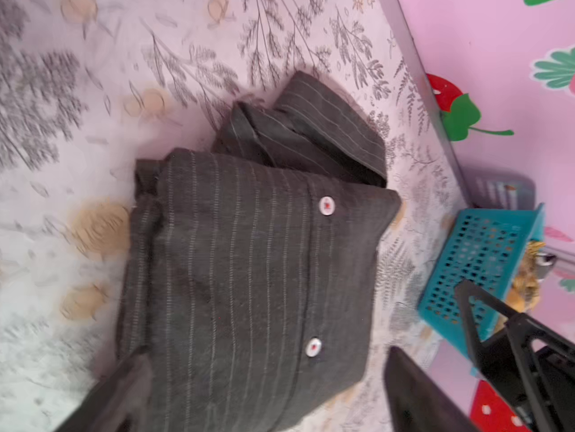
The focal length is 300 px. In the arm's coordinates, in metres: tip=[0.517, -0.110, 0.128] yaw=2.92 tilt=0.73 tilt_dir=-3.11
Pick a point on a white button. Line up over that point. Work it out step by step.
White button: pixel (315, 344)
Going straight down, the gripper lands at: (174, 273)
Gap right in the image ≈ 0.085 m
Gap up in the image ≈ -0.077 m
Image right, in the arm's axes = (cos(yaw), sin(yaw)) = (cos(2.92), sin(2.92)) = (-0.976, 0.220)
Image up, in the arm's axes = (-sin(yaw), cos(yaw)) = (-0.220, -0.976)
Move = gap right × image right + gap up × image up = 0.085 × (-0.976, 0.220) + (-0.077) × (-0.220, -0.976) = (-0.066, 0.094) m
Goal = tip + move = (0.517, -0.110) + (-0.066, 0.094) = (0.451, -0.016) m
Length of the move = √((-0.066)² + 0.094²) = 0.115 m
Lined up before moving (within 0.02 m)? 0.115 ≥ 0.02, so no
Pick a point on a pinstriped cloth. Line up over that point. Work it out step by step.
Pinstriped cloth: pixel (250, 277)
Going straight down, the gripper lands at: (174, 273)
Gap right in the image ≈ 0.039 m
Gap up in the image ≈ -0.016 m
Image right, in the arm's axes = (cos(yaw), sin(yaw)) = (cos(2.92), sin(2.92)) = (-0.976, 0.220)
Image up, in the arm's axes = (-sin(yaw), cos(yaw)) = (-0.220, -0.976)
Move = gap right × image right + gap up × image up = 0.039 × (-0.976, 0.220) + (-0.016) × (-0.220, -0.976) = (-0.035, 0.024) m
Goal = tip + move = (0.517, -0.110) + (-0.035, 0.024) = (0.482, -0.086) m
Length of the move = √((-0.035)² + 0.024²) = 0.042 m
Lined up before moving (within 0.02 m)? 0.042 ≥ 0.02, so no
